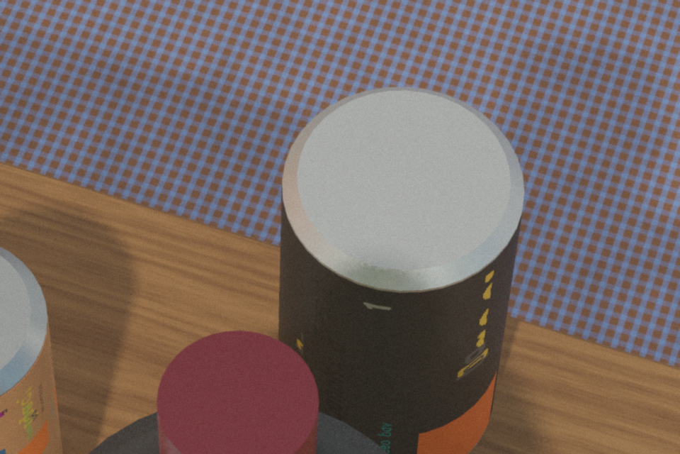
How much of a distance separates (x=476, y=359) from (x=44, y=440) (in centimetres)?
12.7

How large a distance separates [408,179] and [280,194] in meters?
1.163

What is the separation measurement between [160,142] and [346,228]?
1.197 metres

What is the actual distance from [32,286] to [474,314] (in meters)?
0.125

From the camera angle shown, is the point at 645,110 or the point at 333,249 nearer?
the point at 333,249

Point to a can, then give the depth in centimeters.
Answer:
(401, 264), 78.4 centimeters

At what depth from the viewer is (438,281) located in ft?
2.574

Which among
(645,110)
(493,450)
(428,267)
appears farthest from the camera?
(645,110)

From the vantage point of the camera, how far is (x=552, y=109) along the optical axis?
6.570ft

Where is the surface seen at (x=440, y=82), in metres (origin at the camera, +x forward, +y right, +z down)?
(2.012, 0.069, -0.098)

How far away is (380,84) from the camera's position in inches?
79.11

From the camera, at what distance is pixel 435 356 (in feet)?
2.682

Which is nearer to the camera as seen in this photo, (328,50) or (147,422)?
(147,422)

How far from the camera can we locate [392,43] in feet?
6.653

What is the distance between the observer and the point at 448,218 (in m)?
0.792

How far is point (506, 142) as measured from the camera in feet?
2.654

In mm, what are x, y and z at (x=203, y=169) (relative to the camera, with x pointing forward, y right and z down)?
(1969, -91, -39)

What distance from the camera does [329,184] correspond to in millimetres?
797
